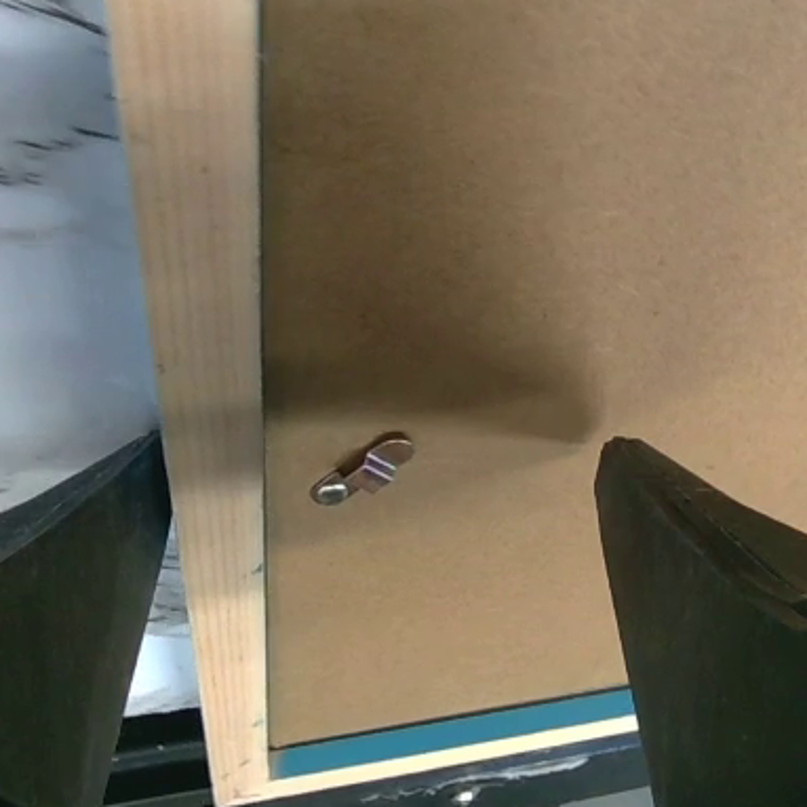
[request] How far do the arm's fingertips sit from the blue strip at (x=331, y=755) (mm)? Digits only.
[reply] 128
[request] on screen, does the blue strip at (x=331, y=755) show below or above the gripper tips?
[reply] below
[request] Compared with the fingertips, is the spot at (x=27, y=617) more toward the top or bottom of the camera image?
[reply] bottom
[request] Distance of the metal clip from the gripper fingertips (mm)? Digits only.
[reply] 6
